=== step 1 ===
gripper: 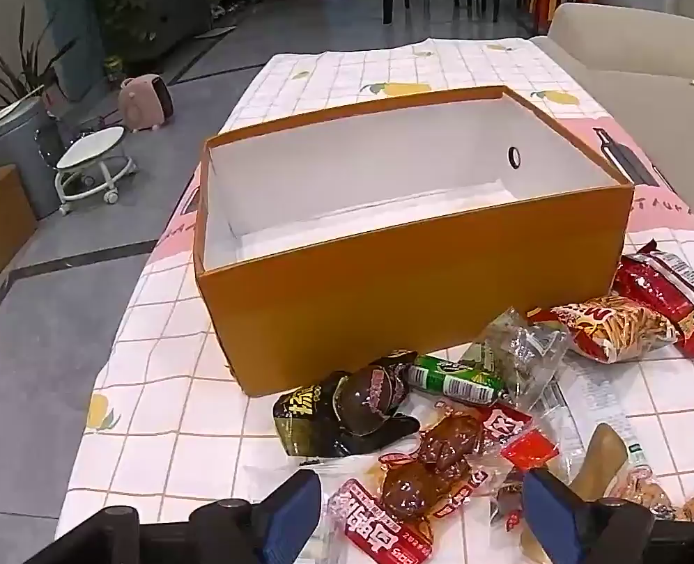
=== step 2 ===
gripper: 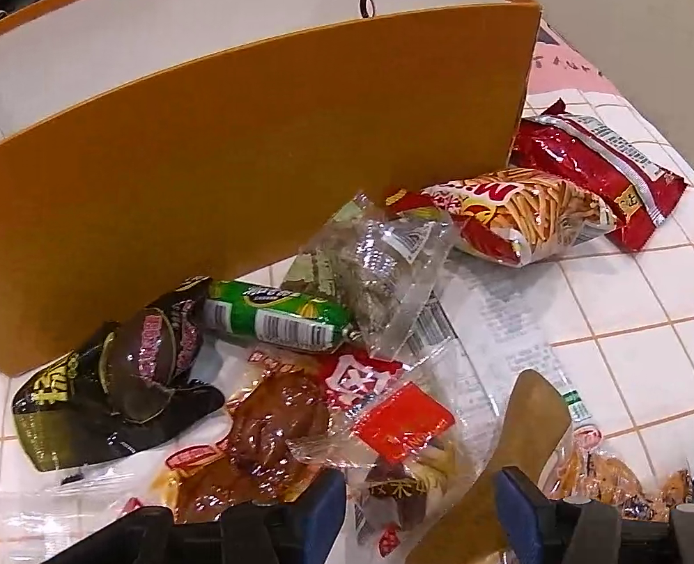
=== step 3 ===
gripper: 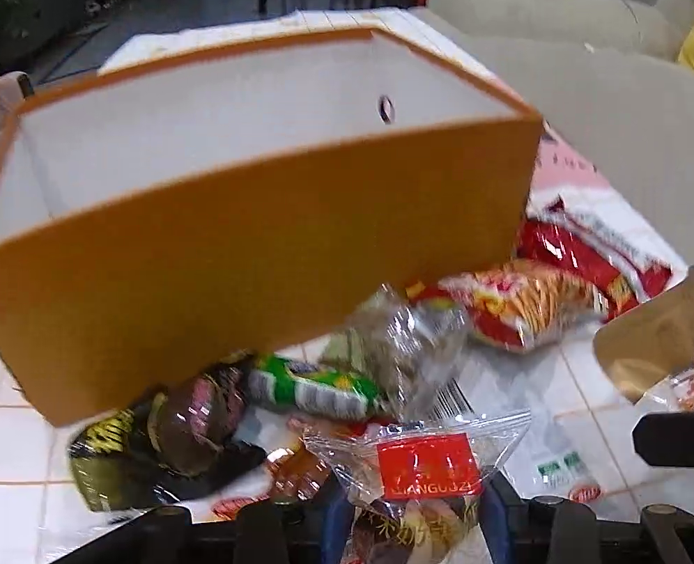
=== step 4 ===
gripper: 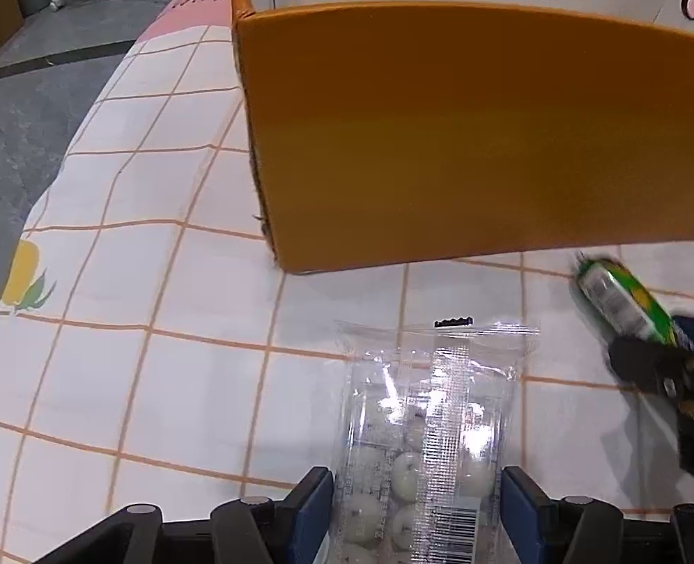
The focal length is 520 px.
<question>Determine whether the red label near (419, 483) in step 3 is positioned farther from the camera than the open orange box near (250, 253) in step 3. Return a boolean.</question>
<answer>False</answer>
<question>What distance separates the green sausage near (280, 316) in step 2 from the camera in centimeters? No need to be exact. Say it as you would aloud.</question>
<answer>Twenty centimetres.</answer>
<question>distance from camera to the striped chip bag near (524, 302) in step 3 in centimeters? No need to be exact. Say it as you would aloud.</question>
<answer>Twenty-four centimetres.</answer>
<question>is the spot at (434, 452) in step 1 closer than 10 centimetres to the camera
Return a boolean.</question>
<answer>False</answer>
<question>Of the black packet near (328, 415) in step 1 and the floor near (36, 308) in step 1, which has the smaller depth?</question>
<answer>The black packet.</answer>
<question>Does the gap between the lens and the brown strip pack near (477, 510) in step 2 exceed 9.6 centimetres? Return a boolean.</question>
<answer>True</answer>
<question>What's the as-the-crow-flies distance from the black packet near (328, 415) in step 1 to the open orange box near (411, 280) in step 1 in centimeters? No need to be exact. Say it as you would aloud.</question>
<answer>Ten centimetres.</answer>
